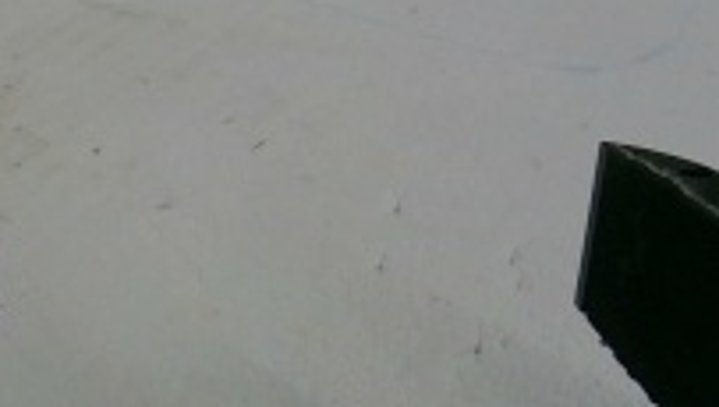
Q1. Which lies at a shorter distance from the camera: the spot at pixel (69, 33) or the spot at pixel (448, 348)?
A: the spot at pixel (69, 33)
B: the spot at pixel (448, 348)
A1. B

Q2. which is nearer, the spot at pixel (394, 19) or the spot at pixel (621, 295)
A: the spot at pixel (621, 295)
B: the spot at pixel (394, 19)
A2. A

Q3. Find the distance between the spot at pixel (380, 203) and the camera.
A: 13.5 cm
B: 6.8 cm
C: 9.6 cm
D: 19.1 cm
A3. D

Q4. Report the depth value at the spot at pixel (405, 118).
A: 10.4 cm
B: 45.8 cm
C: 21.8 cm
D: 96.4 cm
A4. C

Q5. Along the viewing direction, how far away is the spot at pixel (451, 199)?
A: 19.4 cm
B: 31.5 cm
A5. A

